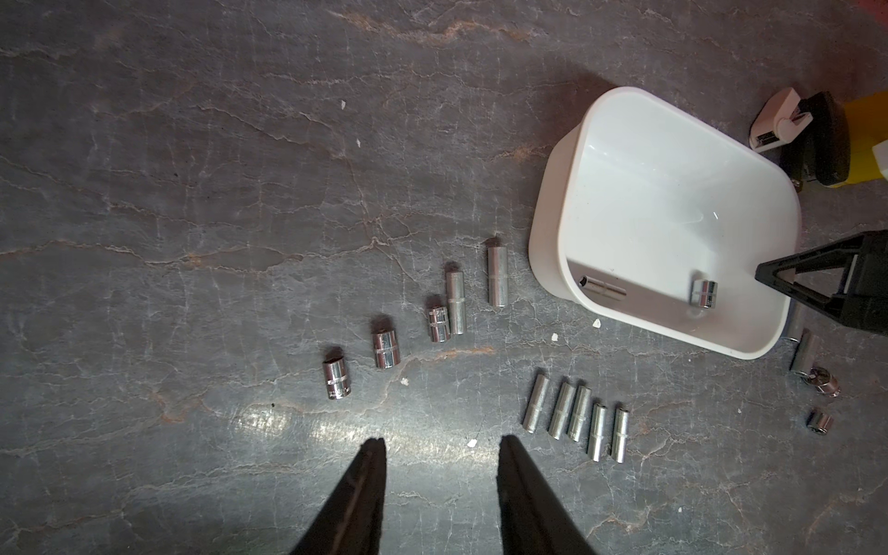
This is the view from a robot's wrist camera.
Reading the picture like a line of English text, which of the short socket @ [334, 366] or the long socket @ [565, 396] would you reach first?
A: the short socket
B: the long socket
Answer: A
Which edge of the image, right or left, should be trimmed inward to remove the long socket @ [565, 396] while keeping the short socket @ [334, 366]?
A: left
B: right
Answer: B
